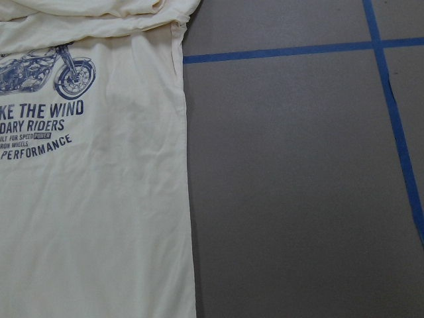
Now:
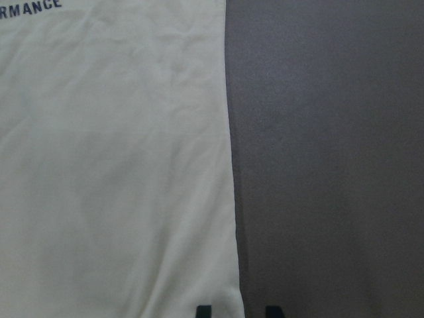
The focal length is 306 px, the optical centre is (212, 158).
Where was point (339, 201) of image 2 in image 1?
[268, 277]
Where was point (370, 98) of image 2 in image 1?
[295, 191]
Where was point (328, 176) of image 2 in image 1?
[261, 258]
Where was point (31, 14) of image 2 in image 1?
[52, 150]
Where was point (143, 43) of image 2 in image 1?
[129, 164]
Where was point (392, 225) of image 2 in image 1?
[306, 293]
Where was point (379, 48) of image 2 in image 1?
[306, 145]
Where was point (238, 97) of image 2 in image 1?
[197, 200]
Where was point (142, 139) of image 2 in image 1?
[132, 241]
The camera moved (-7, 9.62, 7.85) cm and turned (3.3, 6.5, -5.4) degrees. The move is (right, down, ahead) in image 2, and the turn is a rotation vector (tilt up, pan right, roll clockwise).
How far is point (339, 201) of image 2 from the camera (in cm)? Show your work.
Same point in image 1: (268, 277)
Lens distortion: small
Corrected for the turn = (268, 277) rotated by (-3.3, -6.5, 5.4) degrees = (221, 299)
Parallax in x = 221 - 339 = -118 px
Pixels from centre = 221 - 212 = 9 px
Depth = (focal length · move right - pixels from centre · move ahead) / parallax = (306 · (-7) - 9 · 7.85) / (-118) = (-2142 - 70.65) / (-118) = -2212.65 / (-118) = 18.8 cm
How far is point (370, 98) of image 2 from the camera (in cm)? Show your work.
Same point in image 1: (295, 191)
Lens distortion: small
Corrected for the turn = (295, 191) rotated by (-3.3, -6.5, 5.4) degrees = (255, 214)
Parallax in y = 214 - 98 = 116 px
Pixels from centre = 214 - 158 = 56 px
Depth = (focal length · move down - pixels from centre · move ahead) / parallax = (306 · 9.62 - 56 · 7.85) / 116 = (2943.72 - 439.6) / 116 = 2504.12 / 116 = 21.6 cm
